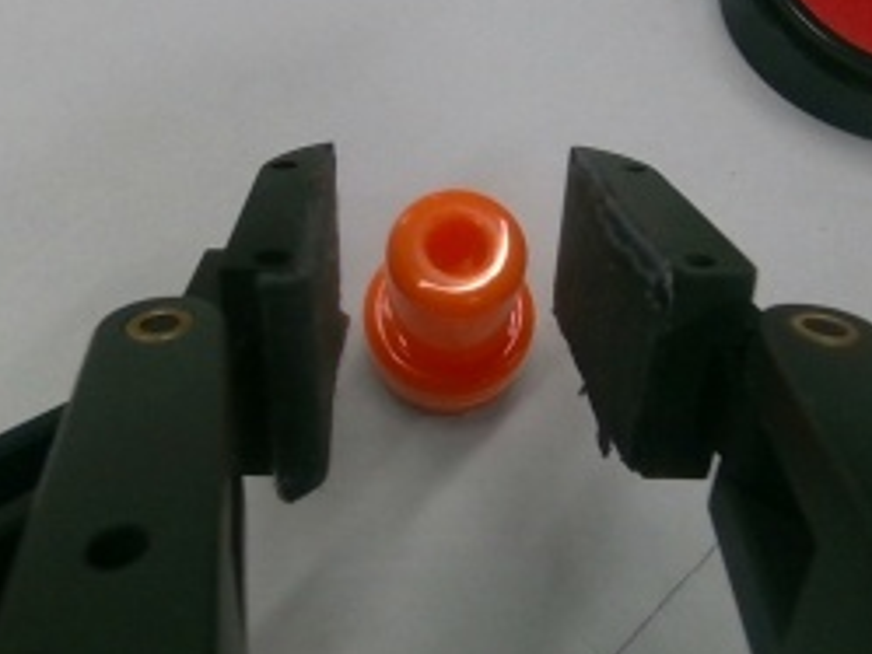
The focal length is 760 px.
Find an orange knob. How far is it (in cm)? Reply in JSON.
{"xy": [446, 309], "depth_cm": 9.3}
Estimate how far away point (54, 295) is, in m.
0.129
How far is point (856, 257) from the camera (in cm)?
13.1
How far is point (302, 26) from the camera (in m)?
0.152
